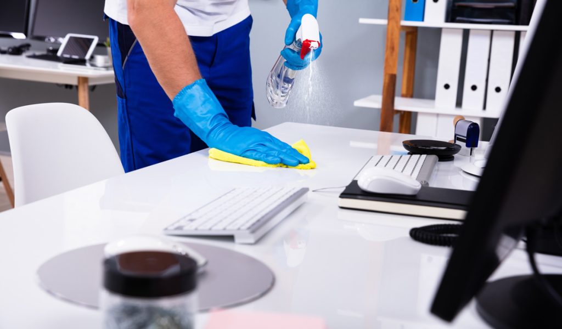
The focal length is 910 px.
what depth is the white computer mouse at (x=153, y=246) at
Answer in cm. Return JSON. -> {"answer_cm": 103.2}
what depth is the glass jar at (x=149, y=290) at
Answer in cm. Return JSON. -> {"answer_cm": 83.9}
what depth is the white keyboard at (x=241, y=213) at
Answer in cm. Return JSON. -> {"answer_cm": 122.5}
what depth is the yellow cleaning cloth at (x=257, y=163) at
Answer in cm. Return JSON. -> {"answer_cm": 161.3}
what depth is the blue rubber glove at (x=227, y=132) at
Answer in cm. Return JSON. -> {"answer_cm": 166.0}
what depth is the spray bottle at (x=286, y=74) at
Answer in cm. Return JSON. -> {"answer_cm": 214.8}
